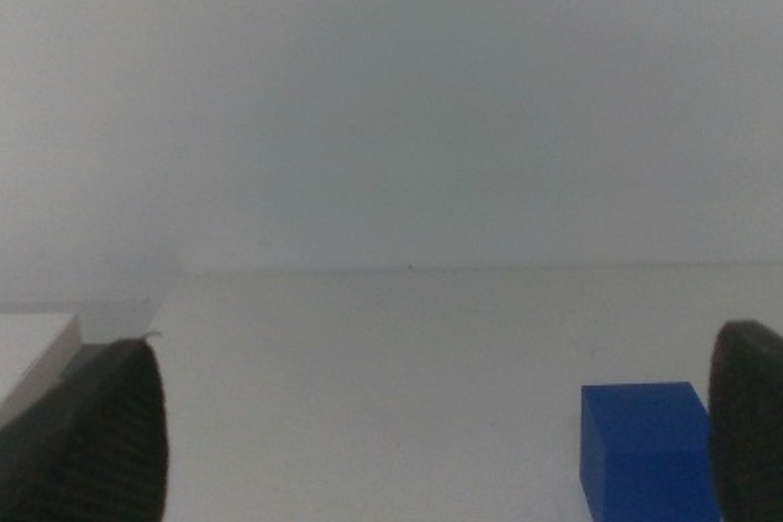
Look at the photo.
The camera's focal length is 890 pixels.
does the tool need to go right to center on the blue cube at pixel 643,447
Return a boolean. True
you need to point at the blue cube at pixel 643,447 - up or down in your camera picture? down
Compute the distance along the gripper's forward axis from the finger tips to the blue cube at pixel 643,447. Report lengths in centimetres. 20.0
